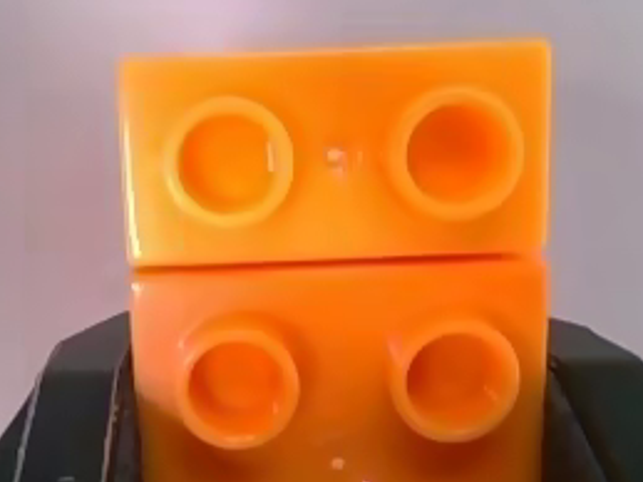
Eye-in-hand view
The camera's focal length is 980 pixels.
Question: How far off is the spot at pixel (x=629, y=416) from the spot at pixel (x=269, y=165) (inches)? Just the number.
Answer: 1.3

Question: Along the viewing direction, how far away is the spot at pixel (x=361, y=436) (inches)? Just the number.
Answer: 3.0

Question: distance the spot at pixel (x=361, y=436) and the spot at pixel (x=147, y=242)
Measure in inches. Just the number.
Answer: 0.9

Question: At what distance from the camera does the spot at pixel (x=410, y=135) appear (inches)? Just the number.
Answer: 3.0

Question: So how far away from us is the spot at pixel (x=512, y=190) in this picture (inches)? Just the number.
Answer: 3.0

